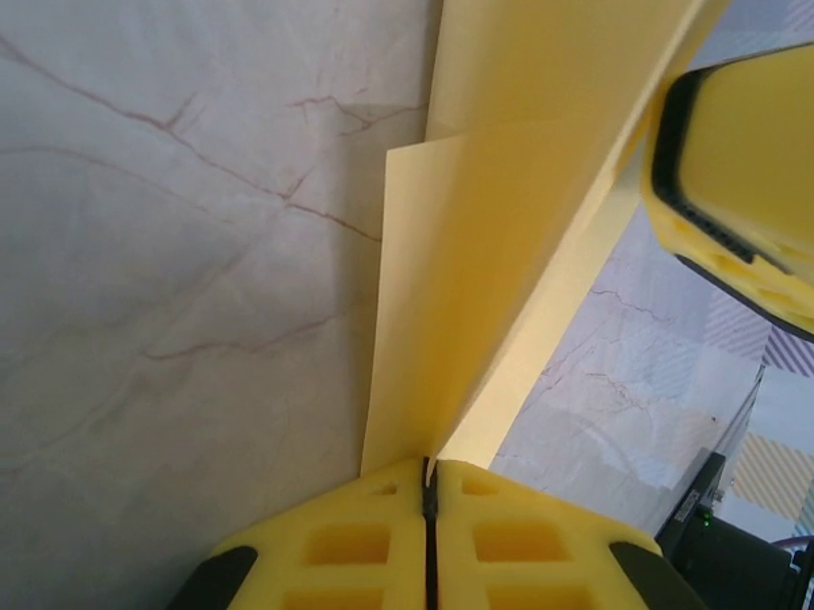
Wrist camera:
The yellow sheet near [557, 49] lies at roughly 65 mm from the camera.
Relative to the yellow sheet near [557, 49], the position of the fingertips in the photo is lower.
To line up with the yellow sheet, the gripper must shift right.
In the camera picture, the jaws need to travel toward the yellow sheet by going up.
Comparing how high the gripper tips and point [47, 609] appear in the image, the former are higher.
